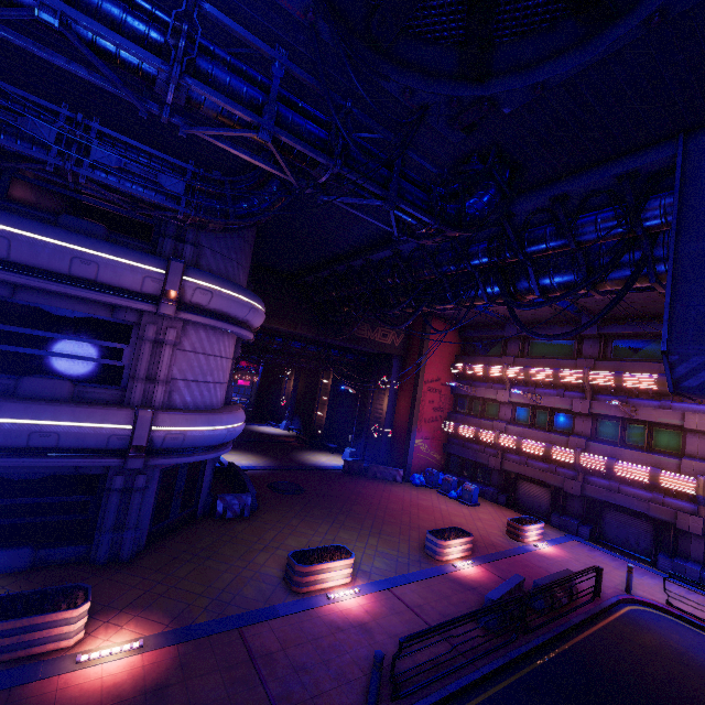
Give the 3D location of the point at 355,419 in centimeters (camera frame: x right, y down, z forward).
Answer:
(24, 571, 3019)

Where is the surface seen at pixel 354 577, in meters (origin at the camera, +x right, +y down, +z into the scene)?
(0.06, 7.67, 12.01)

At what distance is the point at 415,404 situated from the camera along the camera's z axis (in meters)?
26.3

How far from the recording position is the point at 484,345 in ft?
91.5

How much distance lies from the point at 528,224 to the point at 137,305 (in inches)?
472

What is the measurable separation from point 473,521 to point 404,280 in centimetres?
1408

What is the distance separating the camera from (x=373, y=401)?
29.4 m

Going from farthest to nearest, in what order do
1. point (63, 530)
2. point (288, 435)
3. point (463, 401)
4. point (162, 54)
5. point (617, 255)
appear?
point (288, 435) → point (463, 401) → point (63, 530) → point (617, 255) → point (162, 54)

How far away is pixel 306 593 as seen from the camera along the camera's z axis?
10734mm

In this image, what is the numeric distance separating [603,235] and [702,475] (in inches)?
573

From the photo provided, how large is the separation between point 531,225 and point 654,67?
5261 mm

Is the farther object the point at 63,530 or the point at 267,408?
the point at 267,408

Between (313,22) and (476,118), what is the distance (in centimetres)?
304

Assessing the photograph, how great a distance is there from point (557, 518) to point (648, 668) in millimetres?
11320

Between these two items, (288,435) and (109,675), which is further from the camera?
(288,435)

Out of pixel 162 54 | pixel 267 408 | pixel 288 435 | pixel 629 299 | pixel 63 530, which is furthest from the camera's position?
pixel 267 408

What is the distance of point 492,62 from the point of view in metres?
5.66

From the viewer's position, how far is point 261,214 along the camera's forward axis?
403 inches

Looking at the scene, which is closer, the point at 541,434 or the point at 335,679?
the point at 335,679

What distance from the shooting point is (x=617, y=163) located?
27.1ft

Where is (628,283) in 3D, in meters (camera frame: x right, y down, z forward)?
(7.27, -1.81, 9.29)

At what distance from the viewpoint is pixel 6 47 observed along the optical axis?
26.0 ft

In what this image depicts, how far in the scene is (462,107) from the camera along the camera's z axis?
19.9ft
